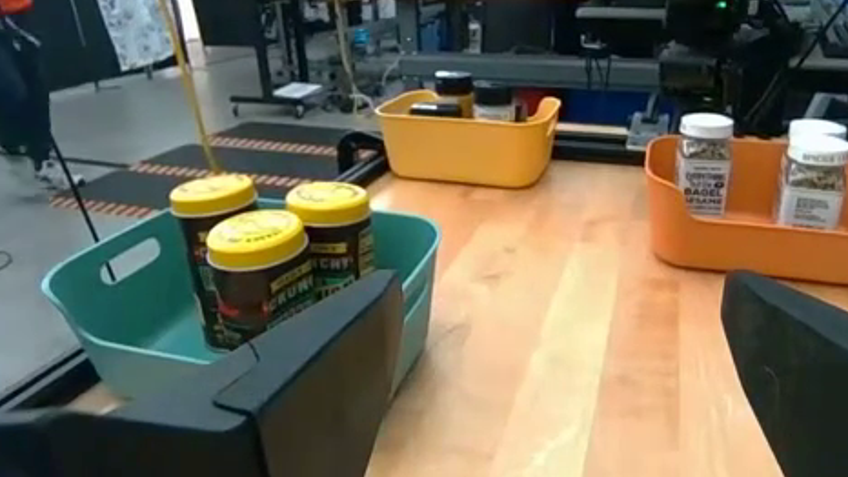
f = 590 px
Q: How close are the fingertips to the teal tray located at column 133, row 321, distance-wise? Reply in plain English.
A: Around 370 mm, I'd say.
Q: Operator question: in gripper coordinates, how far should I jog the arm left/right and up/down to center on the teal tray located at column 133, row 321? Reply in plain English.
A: Go 250 mm left and 146 mm down.
